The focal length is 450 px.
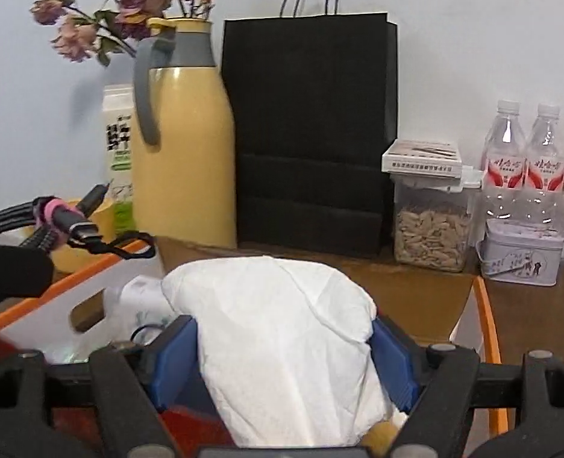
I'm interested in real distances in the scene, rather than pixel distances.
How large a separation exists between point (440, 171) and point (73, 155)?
0.791 m

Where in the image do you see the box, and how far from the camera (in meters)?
(485,315), 0.293 meters

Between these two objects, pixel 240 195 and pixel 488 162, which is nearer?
pixel 488 162

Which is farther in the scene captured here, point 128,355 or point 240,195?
point 240,195

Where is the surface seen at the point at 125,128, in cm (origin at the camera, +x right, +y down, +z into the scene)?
(-23.9, -15.3, 64.2)

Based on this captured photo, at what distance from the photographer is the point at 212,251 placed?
1.443 ft

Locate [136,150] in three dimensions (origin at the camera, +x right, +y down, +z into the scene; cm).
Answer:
(-18.2, -9.8, 53.4)

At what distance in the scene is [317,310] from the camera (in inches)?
5.20

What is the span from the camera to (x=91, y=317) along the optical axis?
1.173 ft

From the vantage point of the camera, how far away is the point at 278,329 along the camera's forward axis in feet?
0.413

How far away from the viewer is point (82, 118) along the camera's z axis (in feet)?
2.919

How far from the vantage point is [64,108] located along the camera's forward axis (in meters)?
0.904

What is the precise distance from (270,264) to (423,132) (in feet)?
1.839

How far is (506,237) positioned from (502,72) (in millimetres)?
251

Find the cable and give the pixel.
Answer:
(55, 220)

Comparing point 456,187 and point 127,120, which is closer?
point 456,187

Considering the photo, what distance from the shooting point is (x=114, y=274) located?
0.394m

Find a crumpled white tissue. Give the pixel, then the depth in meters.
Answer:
(284, 326), 0.127 meters

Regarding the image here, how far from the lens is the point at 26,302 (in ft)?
0.975

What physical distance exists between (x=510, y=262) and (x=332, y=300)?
46.0cm
